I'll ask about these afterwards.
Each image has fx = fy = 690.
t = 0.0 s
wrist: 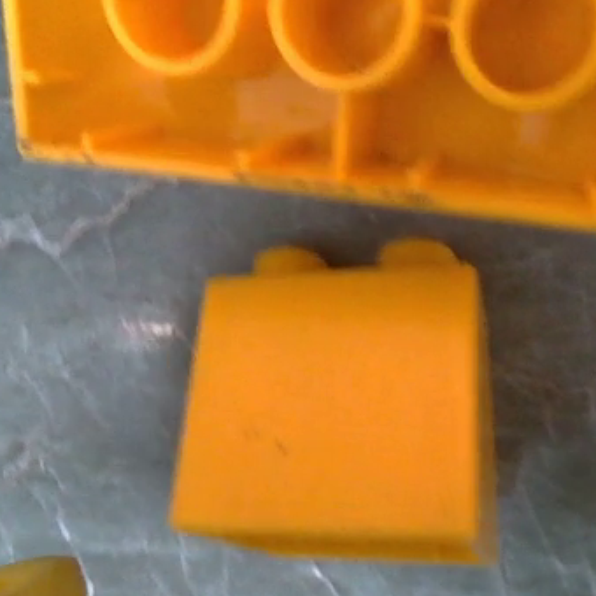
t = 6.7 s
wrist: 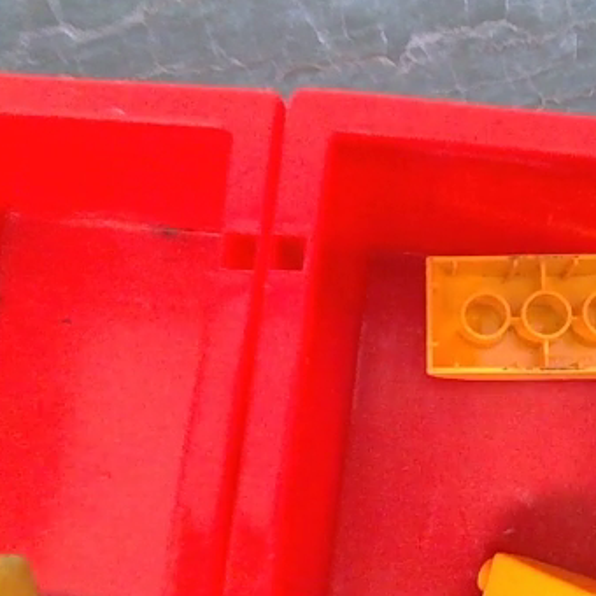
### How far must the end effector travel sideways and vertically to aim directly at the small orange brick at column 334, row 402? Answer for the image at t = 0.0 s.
0.4 cm to the left and 3.5 cm up to line up with the small orange brick at column 334, row 402.

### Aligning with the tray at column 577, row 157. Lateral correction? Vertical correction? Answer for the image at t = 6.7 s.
I'd say 3.9 cm to the right and 4.5 cm up.

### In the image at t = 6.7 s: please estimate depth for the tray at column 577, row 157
It's 13.3 cm away.

